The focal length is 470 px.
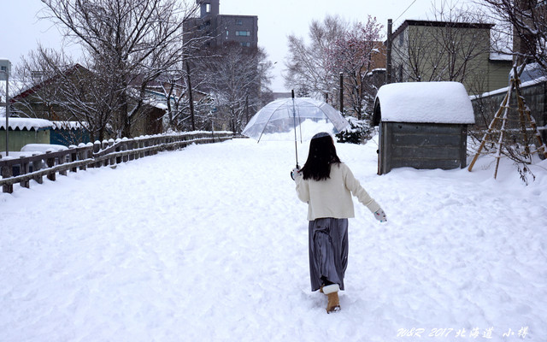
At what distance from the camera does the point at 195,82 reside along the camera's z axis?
147 ft

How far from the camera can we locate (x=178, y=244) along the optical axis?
23.0ft

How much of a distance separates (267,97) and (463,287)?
67399 millimetres

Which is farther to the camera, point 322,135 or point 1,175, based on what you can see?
point 1,175

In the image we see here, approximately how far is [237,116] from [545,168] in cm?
4949

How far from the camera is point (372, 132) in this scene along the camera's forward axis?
2922 cm

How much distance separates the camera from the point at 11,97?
28656mm

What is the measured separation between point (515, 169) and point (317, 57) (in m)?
36.1

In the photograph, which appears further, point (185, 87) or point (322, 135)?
point (185, 87)

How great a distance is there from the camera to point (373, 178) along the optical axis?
38.7 ft

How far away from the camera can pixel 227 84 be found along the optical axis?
183ft

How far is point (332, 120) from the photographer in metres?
7.72

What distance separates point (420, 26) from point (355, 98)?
1021 cm

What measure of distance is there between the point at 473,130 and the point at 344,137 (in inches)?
529

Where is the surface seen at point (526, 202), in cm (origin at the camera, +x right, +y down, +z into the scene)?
(434, 54, 805)

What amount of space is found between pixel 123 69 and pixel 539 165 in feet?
49.9

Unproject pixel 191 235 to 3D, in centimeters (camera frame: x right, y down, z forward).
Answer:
(-132, 103, 750)

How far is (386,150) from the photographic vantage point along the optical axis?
38.3ft

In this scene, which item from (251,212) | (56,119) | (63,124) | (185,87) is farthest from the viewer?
(185,87)

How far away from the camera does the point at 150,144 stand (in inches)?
759

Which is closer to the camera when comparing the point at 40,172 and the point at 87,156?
the point at 40,172

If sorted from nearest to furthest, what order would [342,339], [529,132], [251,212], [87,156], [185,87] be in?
[342,339]
[251,212]
[529,132]
[87,156]
[185,87]

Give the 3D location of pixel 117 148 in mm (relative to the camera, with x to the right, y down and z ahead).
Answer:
(-5265, -764, 15805)
